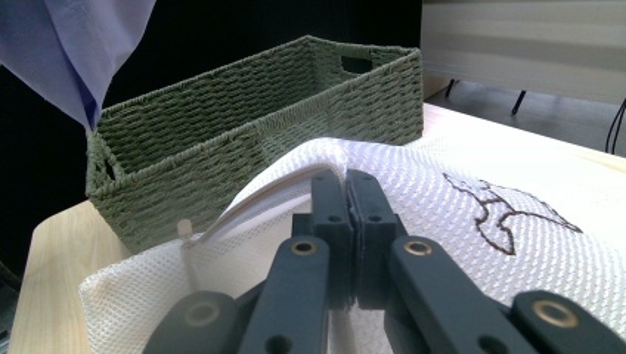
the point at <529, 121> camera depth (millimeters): 1589
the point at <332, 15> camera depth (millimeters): 1083
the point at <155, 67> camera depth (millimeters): 823
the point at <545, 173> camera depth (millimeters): 332
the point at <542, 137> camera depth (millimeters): 381
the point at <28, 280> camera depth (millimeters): 369
